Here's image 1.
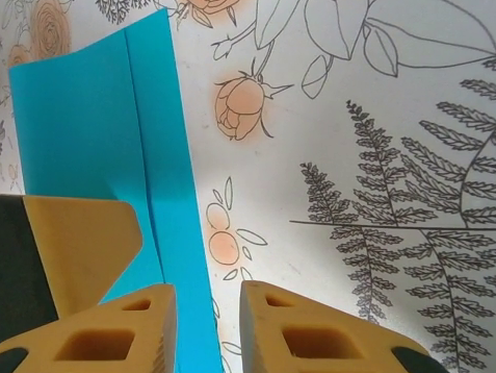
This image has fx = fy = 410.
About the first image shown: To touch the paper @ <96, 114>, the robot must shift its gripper 1.8 inches left, 0.5 inches up and 3.5 inches forward.
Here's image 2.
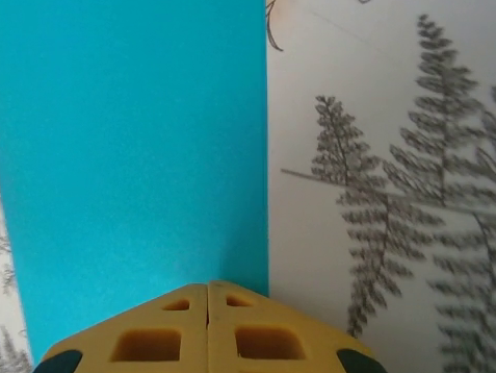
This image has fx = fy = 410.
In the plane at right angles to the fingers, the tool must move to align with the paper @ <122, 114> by 0.8 inches left and 1.4 inches up.
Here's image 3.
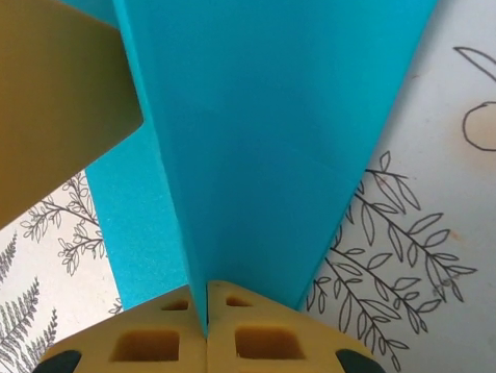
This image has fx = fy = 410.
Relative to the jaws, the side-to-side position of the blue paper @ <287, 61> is 0.6 inches right.
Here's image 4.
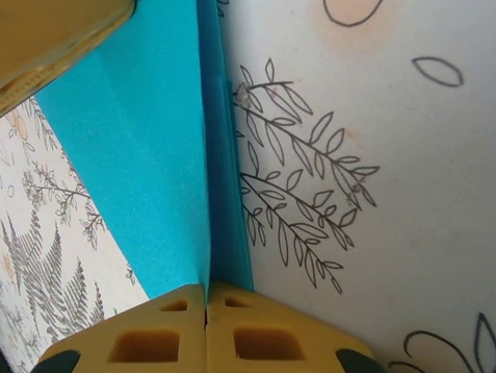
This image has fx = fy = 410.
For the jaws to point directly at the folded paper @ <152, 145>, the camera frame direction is up.
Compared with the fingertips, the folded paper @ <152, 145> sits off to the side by 0.5 inches left.
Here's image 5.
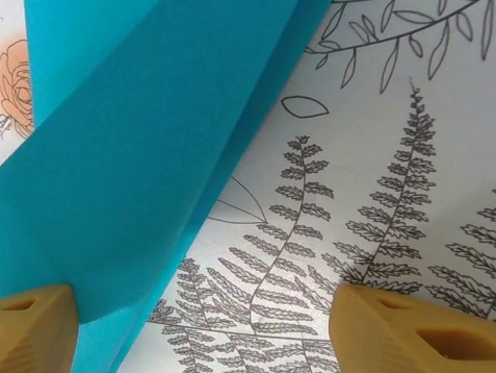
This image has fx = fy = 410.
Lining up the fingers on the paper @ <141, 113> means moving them 0.5 inches left and 1.7 inches up.
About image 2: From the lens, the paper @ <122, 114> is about 3.9 inches away.
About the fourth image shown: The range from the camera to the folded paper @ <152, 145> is 3.7 inches.
